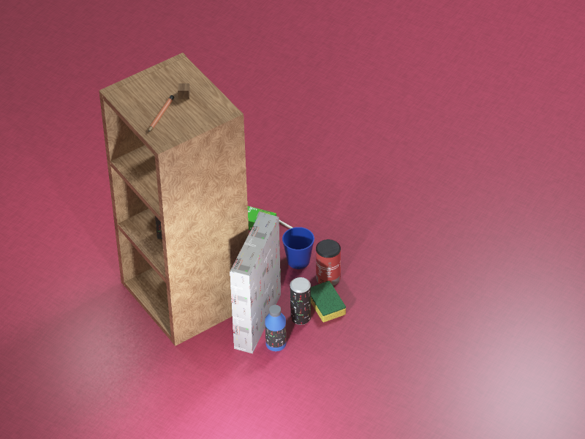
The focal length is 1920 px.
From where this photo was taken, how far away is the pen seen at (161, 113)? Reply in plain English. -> Looking through the camera, the pen seen at (161, 113) is about 4.55 m away.
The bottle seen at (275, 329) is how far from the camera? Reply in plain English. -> The picture puts the bottle seen at (275, 329) at a depth of 4.89 m.
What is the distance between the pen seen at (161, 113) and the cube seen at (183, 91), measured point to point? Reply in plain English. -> The distance from the pen seen at (161, 113) to the cube seen at (183, 91) is 0.08 m.
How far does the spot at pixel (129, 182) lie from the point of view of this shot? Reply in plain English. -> Seen from the camera, the spot at pixel (129, 182) lies at a depth of 4.73 m.
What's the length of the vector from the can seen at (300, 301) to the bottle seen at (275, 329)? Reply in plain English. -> In the real scene, the can seen at (300, 301) and the bottle seen at (275, 329) are separated by 0.11 m, point to point.
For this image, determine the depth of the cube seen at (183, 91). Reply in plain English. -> From the lens, the cube seen at (183, 91) is about 4.58 m away.
